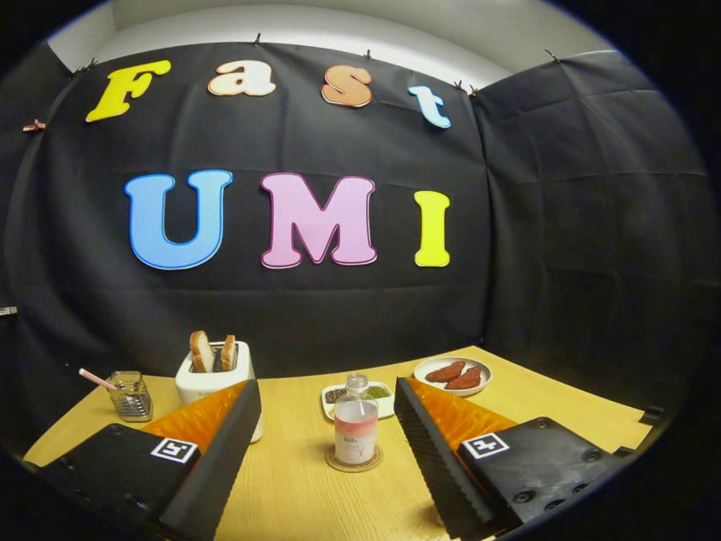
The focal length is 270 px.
Where in the image can you see a bottle? Answer "skip" if you can't see it.
(356,421)
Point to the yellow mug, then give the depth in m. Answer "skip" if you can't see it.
skip
Does this frame include the small white dish?
Yes.
Estimate, in the real 3D scene, the distance from the point at (369,216) to the point at (364,313).
0.348 m.
Where in the image do you see the round coaster, and how far from the camera (in m)? Answer "skip" if you can't see it.
(359,468), 0.316 m
Give the depth of the point at (280,95) relative to the camera.
0.698 m.
